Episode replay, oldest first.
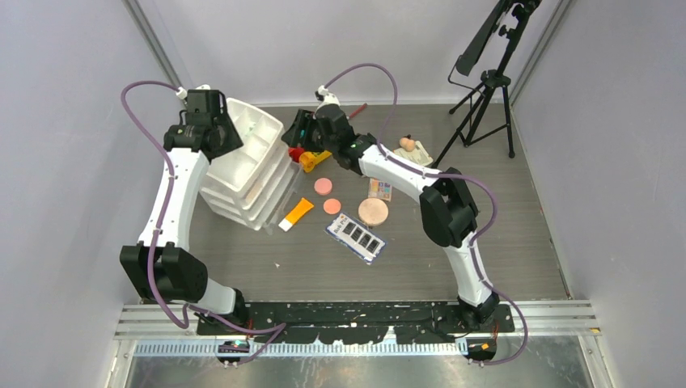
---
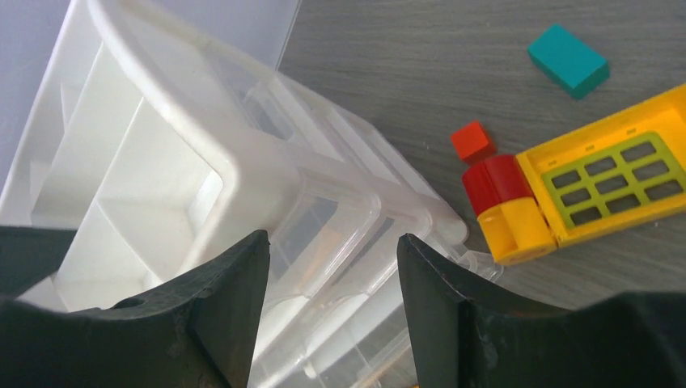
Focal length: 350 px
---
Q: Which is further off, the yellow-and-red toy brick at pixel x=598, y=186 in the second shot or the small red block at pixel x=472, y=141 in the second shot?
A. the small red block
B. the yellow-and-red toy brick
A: A
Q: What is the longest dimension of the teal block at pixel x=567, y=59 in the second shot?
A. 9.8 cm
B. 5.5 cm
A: B
